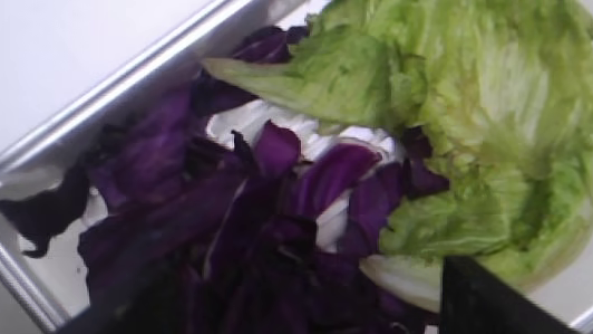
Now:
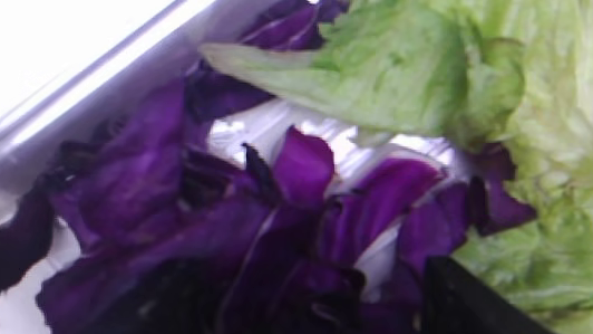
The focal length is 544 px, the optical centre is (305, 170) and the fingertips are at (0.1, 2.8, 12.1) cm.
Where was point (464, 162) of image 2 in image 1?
[399, 148]
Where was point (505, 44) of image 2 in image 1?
[413, 58]
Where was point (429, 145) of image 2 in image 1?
[371, 135]
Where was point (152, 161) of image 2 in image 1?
[165, 141]
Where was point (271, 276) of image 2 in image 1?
[248, 227]
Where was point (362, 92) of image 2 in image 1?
[320, 93]
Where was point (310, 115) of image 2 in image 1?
[283, 112]
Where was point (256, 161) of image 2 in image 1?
[241, 143]
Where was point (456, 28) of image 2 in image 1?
[385, 48]
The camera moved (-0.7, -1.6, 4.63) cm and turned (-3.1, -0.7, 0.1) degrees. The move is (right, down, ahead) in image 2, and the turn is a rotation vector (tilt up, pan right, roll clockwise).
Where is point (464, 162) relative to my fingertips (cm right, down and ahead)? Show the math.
Same point in image 1: (399, 148)
Lens distortion: small
Corrected for the turn = (399, 148) rotated by (3.1, 0.7, -0.1) degrees = (406, 118)
Shift in x = 406 - 464 = -58 px
Pixels from centre = 406 - 305 = 101 px
Depth = (focal length · move right - pixels from centre · move ahead) / shift = (544 · (-0.7) - 101 · 4.63) / (-58) = (-380.8 - 467.63) / (-58) = -848.43 / (-58) = 14.6 cm
Right of the camera = (x - centre x) · depth / focal length = (464 - 305) · 14.6 / 544 = 4.3 cm
Down from the camera = (y - centre y) · depth / focal length = (162 - 170) · 14.6 / 544 = -0.2 cm
From the fingertips = (right, down, depth) - fingertips = (4.3, -0.2, 14.6) - (0.1, 2.8, 12.1) = (4.2, -3.0, 2.5) cm
Would the fingertips close on that exact spot? no
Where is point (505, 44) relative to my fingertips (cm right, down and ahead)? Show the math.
Same point in image 1: (413, 58)
Lens distortion: small
Corrected for the turn = (413, 58) rotated by (3.1, 0.7, -0.1) degrees = (421, 26)
Shift in x = 421 - 505 = -84 px
Pixels from centre = 421 - 305 = 116 px
Depth = (focal length · move right - pixels from centre · move ahead) / shift = (544 · (-0.7) - 116 · 4.63) / (-84) = (-380.8 - 537.08) / (-84) = -917.88 / (-84) = 10.9 cm
Right of the camera = (x - centre x) · depth / focal length = (505 - 305) · 10.9 / 544 = 4.0 cm
Down from the camera = (y - centre y) · depth / focal length = (44 - 170) · 10.9 / 544 = -2.5 cm
From the fingertips = (right, down, depth) - fingertips = (4.0, -2.5, 10.9) - (0.1, 2.8, 12.1) = (3.9, -5.3, -1.2) cm
Would the fingertips close on that exact spot? no
